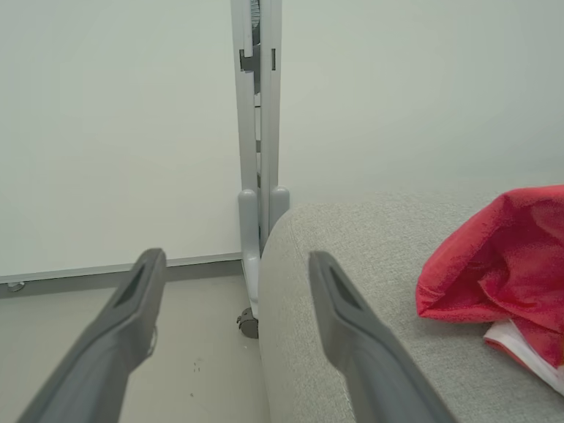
> With point (x=523, y=421) as zero, what's the depth of point (x=328, y=15)?
0.462 meters behind.
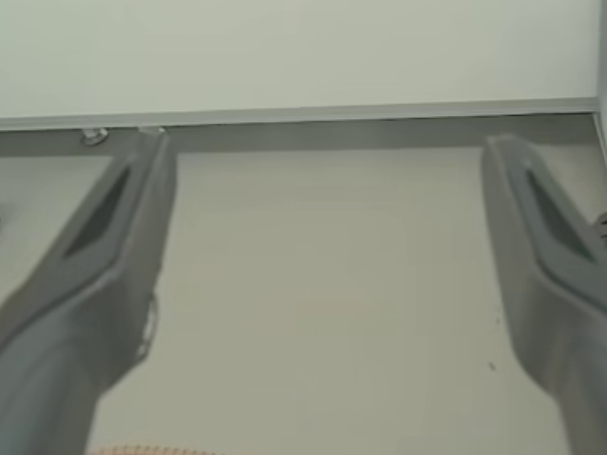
> With point (x=487, y=408) as zero, what's the depth of point (x=383, y=25)?
0.156 meters behind.
